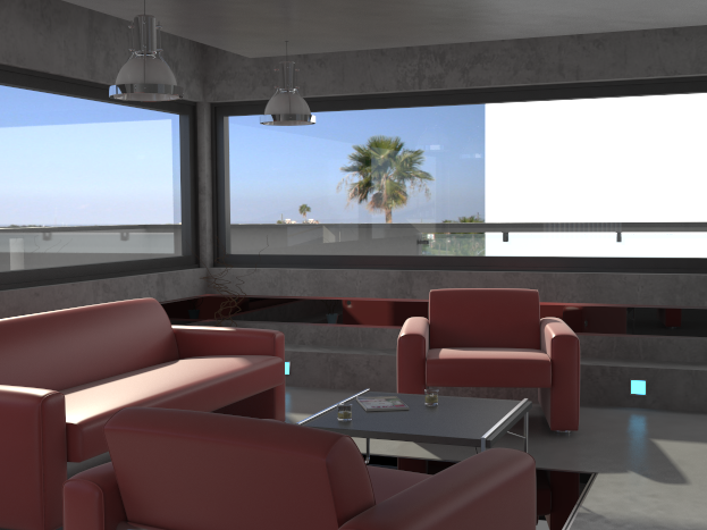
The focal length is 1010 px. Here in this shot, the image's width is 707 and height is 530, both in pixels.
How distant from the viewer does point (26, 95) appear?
22.9 feet

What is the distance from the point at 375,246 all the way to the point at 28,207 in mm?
3011

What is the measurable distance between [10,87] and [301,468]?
506 cm

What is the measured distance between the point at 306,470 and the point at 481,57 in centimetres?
605

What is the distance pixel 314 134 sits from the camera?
888cm

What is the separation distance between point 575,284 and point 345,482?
5.62m

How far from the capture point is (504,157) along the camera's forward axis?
8.30 metres

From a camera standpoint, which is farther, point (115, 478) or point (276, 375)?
point (276, 375)

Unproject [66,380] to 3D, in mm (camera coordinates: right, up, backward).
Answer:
(-1650, -665, -5747)

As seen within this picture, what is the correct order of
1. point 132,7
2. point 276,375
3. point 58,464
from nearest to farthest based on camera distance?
point 58,464 < point 132,7 < point 276,375

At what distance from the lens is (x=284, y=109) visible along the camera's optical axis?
6825 millimetres

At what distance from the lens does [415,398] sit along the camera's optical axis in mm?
5604

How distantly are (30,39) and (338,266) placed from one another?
128 inches

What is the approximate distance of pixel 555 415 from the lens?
6.52m

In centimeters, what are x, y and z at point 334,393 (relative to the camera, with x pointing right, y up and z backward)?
(-16, -104, -813)

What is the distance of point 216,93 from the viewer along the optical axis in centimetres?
899

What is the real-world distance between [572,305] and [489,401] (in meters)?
2.68

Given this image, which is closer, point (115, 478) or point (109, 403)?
point (115, 478)

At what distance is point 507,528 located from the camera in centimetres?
312

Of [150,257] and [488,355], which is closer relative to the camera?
[488,355]

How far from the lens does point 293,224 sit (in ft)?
29.5

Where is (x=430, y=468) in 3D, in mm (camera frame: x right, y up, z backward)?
(441, -1162, -5750)

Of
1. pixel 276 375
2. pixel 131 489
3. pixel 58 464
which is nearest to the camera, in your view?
pixel 131 489
